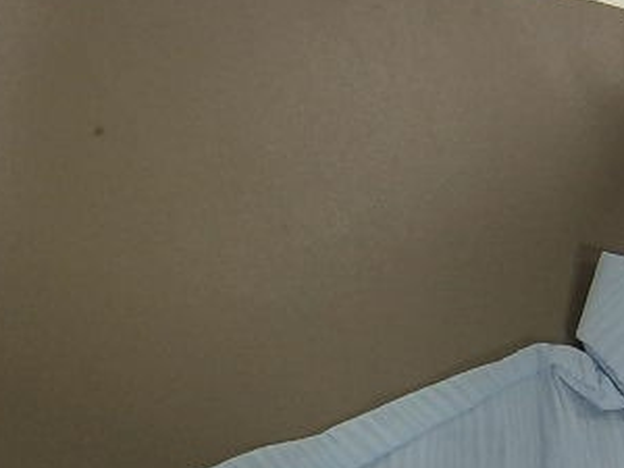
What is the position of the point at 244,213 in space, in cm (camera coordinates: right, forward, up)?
(-2.3, 33.4, 0.7)

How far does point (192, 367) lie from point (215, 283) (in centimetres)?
3.0

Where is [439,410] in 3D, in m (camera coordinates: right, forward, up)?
(0.044, 0.337, -0.061)

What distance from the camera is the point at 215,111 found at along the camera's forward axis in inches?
13.49

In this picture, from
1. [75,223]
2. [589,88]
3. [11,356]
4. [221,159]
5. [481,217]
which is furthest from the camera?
[589,88]

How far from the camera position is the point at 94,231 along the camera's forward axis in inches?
12.19

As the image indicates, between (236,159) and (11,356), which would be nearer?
(11,356)

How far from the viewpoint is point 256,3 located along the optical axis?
0.36m

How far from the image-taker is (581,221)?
39.1cm

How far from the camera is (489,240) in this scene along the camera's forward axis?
37.1cm

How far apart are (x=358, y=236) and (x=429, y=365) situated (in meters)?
0.05

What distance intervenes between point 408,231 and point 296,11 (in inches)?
3.70

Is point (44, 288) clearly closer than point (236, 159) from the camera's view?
Yes

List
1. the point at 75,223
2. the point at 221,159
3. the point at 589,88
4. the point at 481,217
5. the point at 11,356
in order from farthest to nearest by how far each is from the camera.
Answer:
the point at 589,88 > the point at 481,217 > the point at 221,159 > the point at 75,223 > the point at 11,356

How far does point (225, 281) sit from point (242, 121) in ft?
0.20

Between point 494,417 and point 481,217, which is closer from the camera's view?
point 494,417

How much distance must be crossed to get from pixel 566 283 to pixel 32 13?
220mm

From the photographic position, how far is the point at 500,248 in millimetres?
372

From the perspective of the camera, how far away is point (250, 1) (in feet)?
1.20

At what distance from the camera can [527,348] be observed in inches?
14.14

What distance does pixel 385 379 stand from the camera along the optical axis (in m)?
0.33

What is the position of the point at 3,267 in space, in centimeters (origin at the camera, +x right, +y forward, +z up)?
(-9.6, 29.4, -1.0)

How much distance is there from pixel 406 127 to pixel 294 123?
1.82 inches
